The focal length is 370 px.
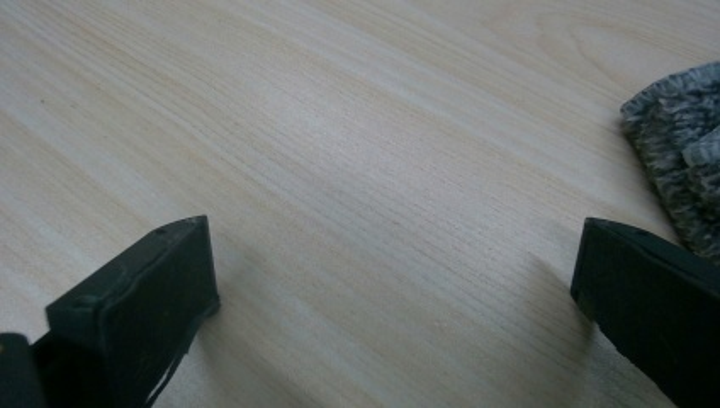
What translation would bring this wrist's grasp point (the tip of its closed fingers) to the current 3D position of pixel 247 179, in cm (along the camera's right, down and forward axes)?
(-4.3, -1.4, 0.1)

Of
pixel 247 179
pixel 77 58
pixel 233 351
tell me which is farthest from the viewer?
pixel 77 58

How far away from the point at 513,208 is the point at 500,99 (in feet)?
0.14

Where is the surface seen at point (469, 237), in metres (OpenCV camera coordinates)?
(0.031, 0.010, 0.105)

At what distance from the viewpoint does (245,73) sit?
133mm

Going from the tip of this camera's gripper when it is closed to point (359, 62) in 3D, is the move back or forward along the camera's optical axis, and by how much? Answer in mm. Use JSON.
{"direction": "forward", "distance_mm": 23}

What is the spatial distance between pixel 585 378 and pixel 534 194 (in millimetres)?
50

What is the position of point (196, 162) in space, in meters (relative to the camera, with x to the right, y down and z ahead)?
(-0.052, -0.013, 0.116)

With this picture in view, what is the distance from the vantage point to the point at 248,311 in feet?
0.31

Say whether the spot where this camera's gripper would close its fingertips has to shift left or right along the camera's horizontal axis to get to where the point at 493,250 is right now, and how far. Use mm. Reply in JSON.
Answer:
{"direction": "right", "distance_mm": 29}

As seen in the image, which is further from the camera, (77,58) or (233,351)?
(77,58)

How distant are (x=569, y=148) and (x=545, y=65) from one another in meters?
0.04

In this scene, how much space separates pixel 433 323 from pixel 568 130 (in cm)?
7.9

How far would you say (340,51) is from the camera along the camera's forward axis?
0.14 metres

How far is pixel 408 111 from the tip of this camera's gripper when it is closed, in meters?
0.04

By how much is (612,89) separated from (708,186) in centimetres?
5.4

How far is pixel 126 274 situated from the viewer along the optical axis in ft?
0.20

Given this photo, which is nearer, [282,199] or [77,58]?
[282,199]

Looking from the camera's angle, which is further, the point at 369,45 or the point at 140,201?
the point at 369,45

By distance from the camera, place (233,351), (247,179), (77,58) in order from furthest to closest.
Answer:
(77,58), (247,179), (233,351)

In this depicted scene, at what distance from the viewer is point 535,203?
0.359 ft

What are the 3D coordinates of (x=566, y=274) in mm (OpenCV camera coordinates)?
(56, 19, 100)

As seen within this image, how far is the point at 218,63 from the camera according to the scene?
0.14 metres

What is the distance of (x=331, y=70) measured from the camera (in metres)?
0.13

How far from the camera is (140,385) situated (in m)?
0.06

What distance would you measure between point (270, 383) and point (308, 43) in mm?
116

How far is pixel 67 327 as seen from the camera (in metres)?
0.05
